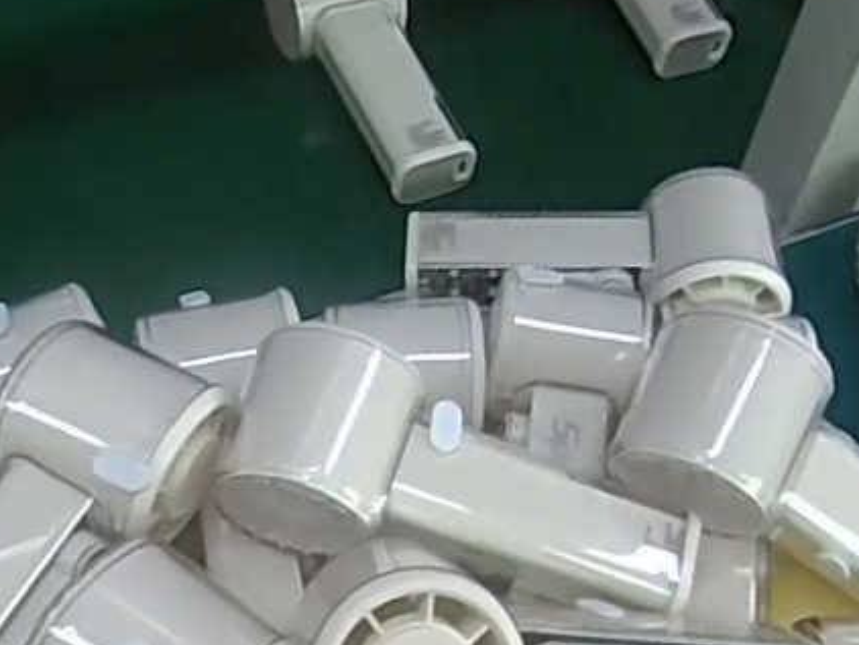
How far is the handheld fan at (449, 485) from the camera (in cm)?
37.4
